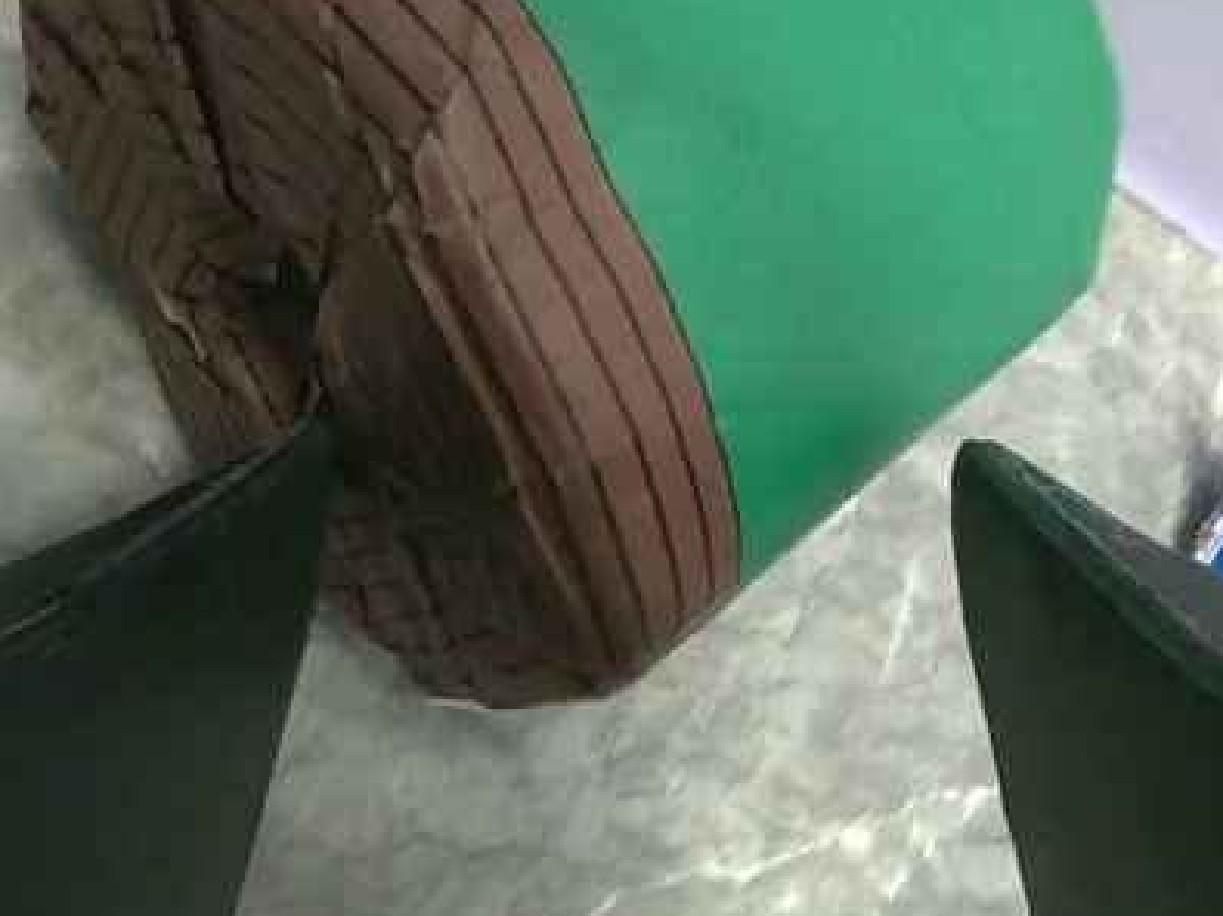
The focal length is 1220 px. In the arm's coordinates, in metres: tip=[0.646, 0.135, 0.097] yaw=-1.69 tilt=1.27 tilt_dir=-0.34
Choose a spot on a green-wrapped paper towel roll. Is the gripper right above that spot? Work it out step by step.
Green-wrapped paper towel roll: pixel (599, 112)
Going straight down, the gripper lands at: (638, 464)
Offset right in the image: about -0.027 m
Offset up in the image: about 0.024 m
Image right, in the arm's axes = (cos(yaw), sin(yaw)) = (cos(-1.69), sin(-1.69)) = (-0.119, -0.993)
Image up, in the arm's axes = (-sin(yaw), cos(yaw)) = (0.993, -0.119)
Move = offset right * image right + offset up * image up = -0.027 * (-0.119, -0.993) + 0.024 * (0.993, -0.119) = (0.027, 0.024) m
Goal = tip + move = (0.646, 0.135) + (0.027, 0.024) = (0.673, 0.159) m
Distance to move = sqrt(0.027^2 + 0.024^2) = 0.036 m
Lined up (within 0.02 m)? 0.036 >= 0.02, so no
